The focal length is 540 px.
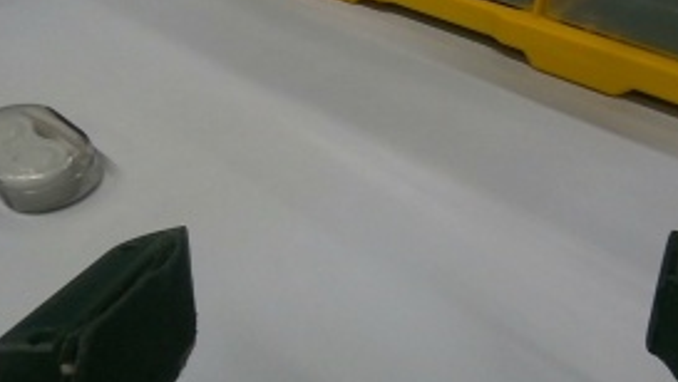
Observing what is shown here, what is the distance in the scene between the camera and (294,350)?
0.581 feet

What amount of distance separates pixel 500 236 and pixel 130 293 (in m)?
0.171

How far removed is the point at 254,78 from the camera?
1.034 ft

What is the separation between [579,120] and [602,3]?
65mm

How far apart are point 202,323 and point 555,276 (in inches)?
5.11

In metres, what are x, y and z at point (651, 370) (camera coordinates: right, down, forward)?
(0.102, 0.059, 0.166)

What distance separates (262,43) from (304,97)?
7.2 cm

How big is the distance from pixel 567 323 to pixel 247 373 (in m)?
0.110

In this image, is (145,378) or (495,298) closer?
(145,378)

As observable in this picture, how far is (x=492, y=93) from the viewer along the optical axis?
299 mm

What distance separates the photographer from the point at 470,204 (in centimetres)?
23.0

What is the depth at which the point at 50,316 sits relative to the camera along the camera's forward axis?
0.216 ft

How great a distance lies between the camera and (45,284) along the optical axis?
20.1cm

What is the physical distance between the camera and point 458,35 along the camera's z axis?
352 mm

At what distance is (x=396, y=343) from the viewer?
178 millimetres

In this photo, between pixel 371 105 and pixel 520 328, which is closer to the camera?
pixel 520 328

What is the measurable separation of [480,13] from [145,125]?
0.670 ft

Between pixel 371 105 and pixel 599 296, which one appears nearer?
pixel 599 296

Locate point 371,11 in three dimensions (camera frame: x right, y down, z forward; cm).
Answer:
(2.3, -12.4, 38.3)

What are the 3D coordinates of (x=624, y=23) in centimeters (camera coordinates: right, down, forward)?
(15.0, -8.8, 28.2)

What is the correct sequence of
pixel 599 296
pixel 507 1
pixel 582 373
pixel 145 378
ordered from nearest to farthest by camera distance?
pixel 145 378
pixel 582 373
pixel 599 296
pixel 507 1

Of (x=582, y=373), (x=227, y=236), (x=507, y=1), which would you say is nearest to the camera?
(x=582, y=373)

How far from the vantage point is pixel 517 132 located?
270 millimetres
